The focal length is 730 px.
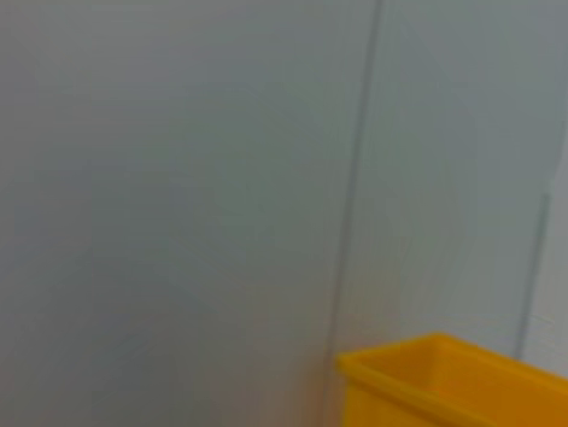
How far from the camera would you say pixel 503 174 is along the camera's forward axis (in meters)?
0.77

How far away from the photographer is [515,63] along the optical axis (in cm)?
73.9

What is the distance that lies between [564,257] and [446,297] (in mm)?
231

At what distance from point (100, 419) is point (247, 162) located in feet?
0.58

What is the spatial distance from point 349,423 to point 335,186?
0.18 meters

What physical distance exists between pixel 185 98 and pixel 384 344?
0.33m

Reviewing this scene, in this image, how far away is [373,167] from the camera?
578 mm

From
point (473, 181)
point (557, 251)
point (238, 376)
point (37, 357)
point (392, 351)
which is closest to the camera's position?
point (37, 357)

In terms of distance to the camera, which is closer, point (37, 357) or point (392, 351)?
point (37, 357)

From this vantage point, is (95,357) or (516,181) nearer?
(95,357)

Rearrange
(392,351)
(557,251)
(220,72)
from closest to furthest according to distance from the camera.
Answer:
(220,72) → (392,351) → (557,251)

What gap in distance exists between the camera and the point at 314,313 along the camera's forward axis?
0.56m

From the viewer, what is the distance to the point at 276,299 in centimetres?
51.7

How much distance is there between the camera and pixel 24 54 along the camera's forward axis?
1.105 feet

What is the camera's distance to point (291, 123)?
490 millimetres

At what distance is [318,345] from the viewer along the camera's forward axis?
571 mm

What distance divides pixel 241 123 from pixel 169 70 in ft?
0.22

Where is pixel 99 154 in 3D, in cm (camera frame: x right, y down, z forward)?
(-9.6, -3.1, 38.0)

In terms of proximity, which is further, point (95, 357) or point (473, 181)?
point (473, 181)

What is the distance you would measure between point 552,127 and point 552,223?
0.12 meters

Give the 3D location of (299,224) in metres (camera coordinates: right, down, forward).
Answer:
(0.011, 0.008, 0.520)

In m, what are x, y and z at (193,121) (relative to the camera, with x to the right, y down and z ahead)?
(-0.052, -0.054, 0.423)

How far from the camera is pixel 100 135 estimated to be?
37.8 cm
